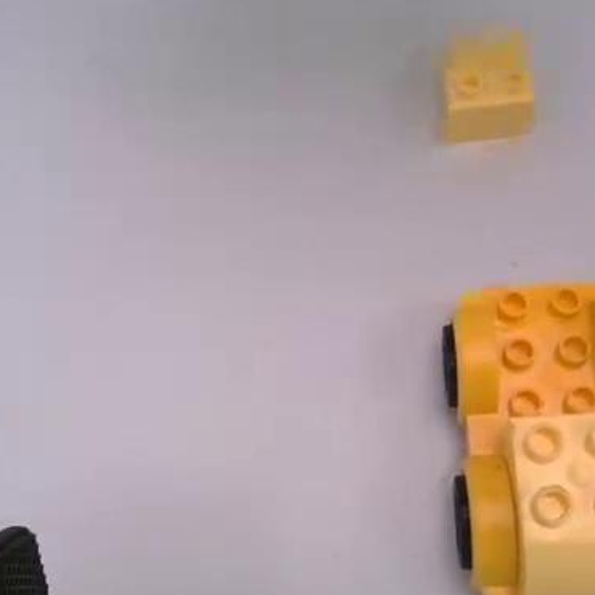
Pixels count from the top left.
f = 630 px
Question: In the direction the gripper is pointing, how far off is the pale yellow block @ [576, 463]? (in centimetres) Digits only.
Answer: 6

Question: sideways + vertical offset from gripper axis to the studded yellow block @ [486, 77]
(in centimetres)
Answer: 6 right; 5 up

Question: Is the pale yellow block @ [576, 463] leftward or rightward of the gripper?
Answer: right

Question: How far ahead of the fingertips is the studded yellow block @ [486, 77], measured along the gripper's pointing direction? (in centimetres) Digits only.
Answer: 19

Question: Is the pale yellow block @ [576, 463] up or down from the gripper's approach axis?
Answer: down

